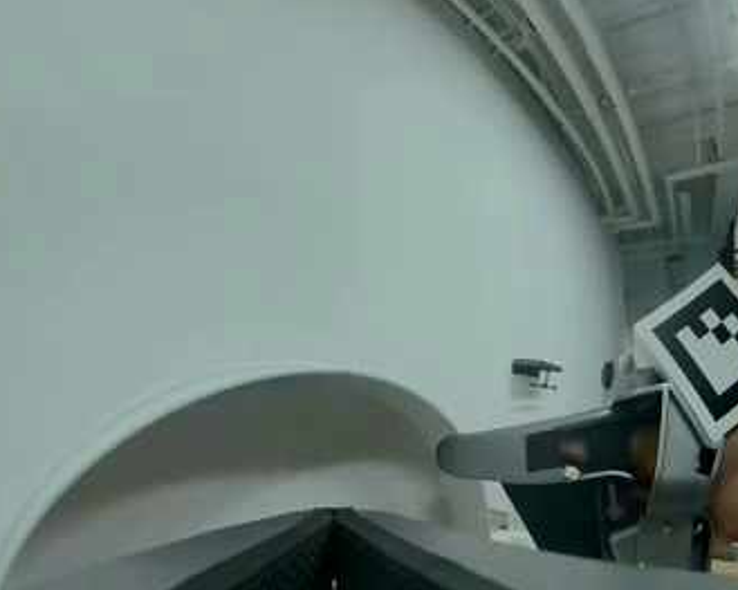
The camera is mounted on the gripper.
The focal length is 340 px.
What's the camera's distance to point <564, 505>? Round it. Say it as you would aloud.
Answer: Seventeen centimetres.
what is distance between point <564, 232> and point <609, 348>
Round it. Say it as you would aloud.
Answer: One hundred twenty-nine centimetres.
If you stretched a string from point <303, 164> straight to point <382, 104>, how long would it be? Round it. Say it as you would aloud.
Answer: Thirty-seven centimetres.
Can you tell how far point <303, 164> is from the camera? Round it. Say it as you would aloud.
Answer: Sixty-five centimetres.
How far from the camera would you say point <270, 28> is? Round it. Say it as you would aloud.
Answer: Sixty-five centimetres.
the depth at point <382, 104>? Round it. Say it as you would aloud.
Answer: Eighty-six centimetres.
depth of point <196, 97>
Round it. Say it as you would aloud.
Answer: Fifty-two centimetres.
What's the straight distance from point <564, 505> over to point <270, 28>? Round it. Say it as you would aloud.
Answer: Ninety-three centimetres.
